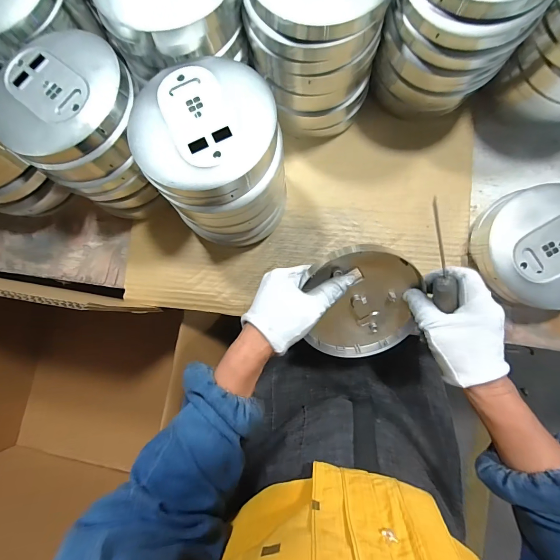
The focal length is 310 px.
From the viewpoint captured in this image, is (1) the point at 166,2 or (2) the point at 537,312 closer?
(1) the point at 166,2

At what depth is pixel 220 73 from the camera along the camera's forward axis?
0.282 meters

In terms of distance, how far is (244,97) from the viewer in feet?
0.911

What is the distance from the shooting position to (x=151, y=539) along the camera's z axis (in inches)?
10.04

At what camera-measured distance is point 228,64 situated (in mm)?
287

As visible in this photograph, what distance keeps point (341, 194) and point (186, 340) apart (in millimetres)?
328

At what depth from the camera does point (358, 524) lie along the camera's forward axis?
0.242 metres

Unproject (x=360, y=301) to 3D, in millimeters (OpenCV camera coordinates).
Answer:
(88, 24, 340)

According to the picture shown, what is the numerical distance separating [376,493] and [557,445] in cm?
16.5

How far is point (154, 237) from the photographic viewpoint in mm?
428

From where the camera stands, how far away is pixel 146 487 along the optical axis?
280 mm

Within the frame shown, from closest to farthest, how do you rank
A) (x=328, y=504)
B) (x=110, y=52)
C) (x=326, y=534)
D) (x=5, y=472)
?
(x=326, y=534)
(x=328, y=504)
(x=110, y=52)
(x=5, y=472)

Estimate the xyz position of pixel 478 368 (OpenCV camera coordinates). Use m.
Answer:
(0.181, 0.081, 0.283)

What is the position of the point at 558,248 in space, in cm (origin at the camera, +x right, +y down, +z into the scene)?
(29.7, -3.4, 33.1)

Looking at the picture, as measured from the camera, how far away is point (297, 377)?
1.452 ft

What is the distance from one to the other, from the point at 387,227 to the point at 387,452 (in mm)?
275

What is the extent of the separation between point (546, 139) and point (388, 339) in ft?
1.122

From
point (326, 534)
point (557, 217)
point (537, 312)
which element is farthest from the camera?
point (537, 312)

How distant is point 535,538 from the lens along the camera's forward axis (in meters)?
0.292

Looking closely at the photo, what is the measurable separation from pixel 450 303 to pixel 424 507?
176 mm

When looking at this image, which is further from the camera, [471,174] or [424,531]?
[471,174]

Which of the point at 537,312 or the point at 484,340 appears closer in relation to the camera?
the point at 484,340

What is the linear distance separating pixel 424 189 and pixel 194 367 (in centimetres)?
35.7
